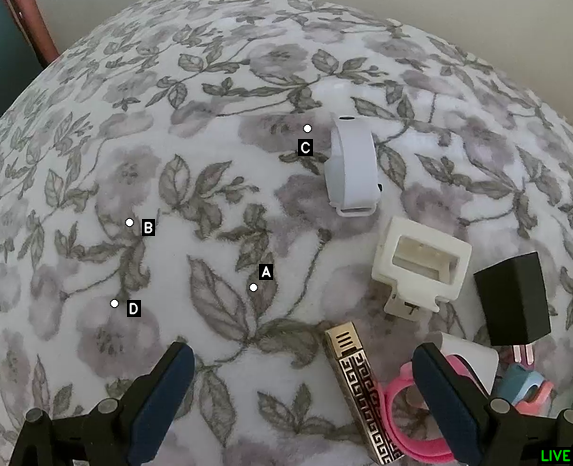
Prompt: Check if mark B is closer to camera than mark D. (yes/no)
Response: no

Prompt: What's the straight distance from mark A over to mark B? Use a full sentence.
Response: Going straight from mark A to mark B covers 10.6 centimeters.

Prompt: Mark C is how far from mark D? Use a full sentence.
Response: Mark C lies at a distance from mark D of about 18.2 centimeters.

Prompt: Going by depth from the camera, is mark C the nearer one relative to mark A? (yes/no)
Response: no

